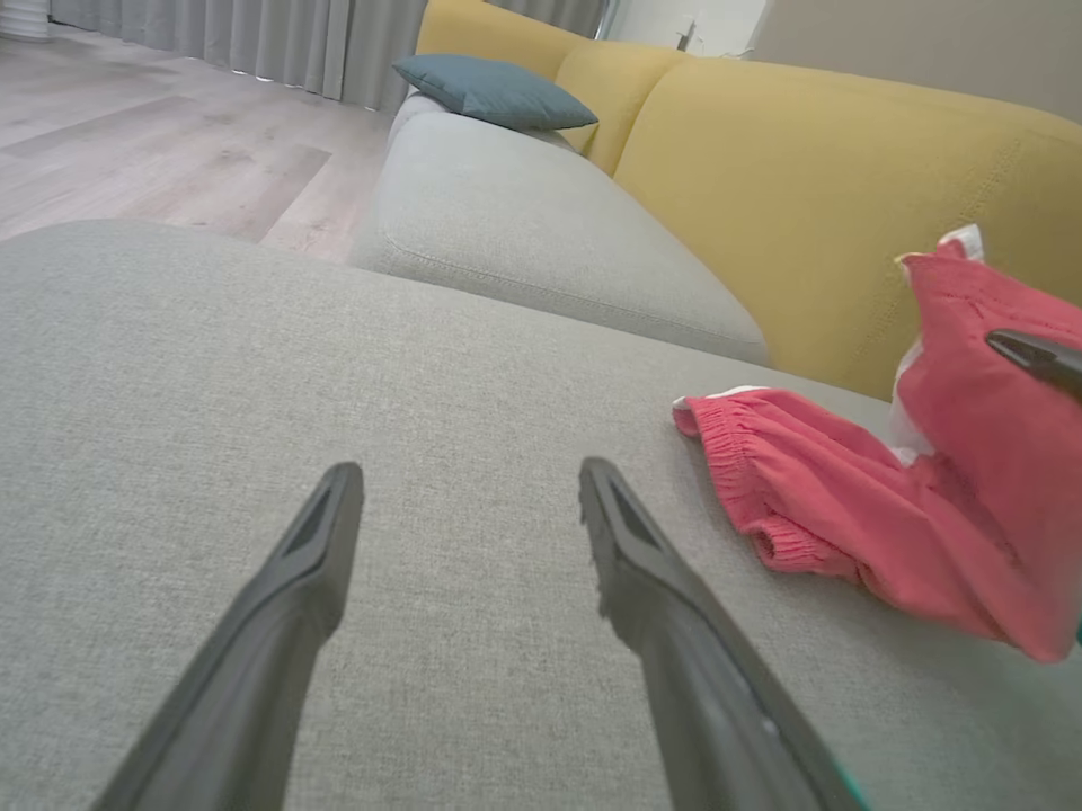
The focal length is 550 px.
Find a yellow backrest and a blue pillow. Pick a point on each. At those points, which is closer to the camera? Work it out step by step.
Yellow backrest: at (817, 168), depth ≈ 77.1 cm
Blue pillow: at (490, 89), depth ≈ 152.7 cm
Depths: 77.1 < 152.7
Closer to the camera: yellow backrest
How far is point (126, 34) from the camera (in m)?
3.038
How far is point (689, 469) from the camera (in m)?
0.313
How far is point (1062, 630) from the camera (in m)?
0.208
